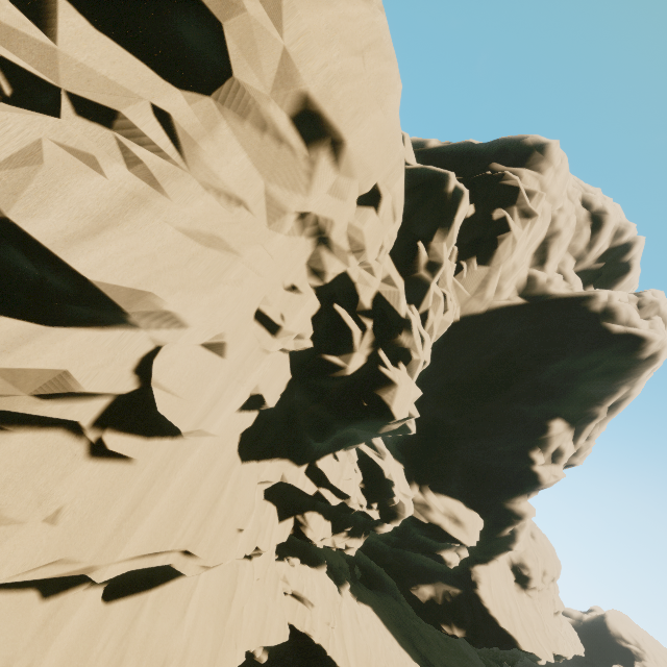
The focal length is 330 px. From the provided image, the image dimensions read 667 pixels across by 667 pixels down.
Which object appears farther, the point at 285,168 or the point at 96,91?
the point at 285,168

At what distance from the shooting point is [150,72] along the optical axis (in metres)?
4.57

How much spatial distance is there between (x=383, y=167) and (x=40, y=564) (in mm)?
11494

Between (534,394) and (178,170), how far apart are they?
90.7 ft

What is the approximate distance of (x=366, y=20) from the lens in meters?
6.88

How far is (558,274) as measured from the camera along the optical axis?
973 inches

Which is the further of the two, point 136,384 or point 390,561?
point 390,561

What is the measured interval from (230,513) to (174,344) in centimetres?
583

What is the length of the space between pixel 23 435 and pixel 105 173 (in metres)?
4.65

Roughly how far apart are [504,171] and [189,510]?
919 inches

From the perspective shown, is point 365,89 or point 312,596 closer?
point 365,89

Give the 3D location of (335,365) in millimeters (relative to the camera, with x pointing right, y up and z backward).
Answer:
(56, -1130, -11859)

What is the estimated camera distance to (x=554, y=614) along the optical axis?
32.0 metres

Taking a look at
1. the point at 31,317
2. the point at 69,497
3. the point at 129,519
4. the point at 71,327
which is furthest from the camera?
the point at 129,519

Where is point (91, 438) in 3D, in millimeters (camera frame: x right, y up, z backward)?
(-4640, -2006, -6387)

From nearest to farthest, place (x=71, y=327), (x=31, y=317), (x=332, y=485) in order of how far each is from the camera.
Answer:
(x=31, y=317) < (x=71, y=327) < (x=332, y=485)

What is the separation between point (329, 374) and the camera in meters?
12.0

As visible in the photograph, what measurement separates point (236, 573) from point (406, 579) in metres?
23.3

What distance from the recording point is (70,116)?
13.8 ft

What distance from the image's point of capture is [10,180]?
388 centimetres

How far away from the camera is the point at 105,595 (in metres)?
8.33

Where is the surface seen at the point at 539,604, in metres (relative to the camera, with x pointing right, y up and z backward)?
(18.91, -24.94, -30.64)

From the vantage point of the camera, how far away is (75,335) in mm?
5285
